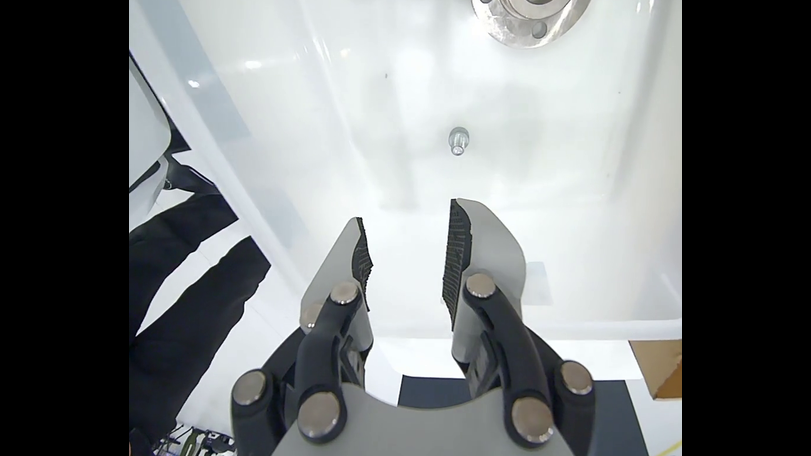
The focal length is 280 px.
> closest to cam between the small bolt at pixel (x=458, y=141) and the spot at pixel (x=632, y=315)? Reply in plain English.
Looking at the small bolt at pixel (x=458, y=141) and the spot at pixel (x=632, y=315), what sits nearer the lens is the spot at pixel (x=632, y=315).
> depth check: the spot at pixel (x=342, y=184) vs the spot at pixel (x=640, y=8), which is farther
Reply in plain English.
In terms of distance to the camera, between the spot at pixel (x=342, y=184) and the spot at pixel (x=640, y=8) the larger belongs to the spot at pixel (x=342, y=184).
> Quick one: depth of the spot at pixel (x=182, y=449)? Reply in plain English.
The spot at pixel (x=182, y=449) is at a depth of 161.6 in.
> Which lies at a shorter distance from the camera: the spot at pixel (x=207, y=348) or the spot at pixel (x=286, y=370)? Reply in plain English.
Measured from the camera, the closer of the spot at pixel (x=207, y=348) and the spot at pixel (x=286, y=370) is the spot at pixel (x=286, y=370).
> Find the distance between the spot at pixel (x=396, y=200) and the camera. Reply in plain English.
The spot at pixel (x=396, y=200) lies at roughly 8.6 in from the camera.
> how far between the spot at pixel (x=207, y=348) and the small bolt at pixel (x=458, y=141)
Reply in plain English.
The Euclidean distance from the spot at pixel (x=207, y=348) to the small bolt at pixel (x=458, y=141) measures 33.2 in.
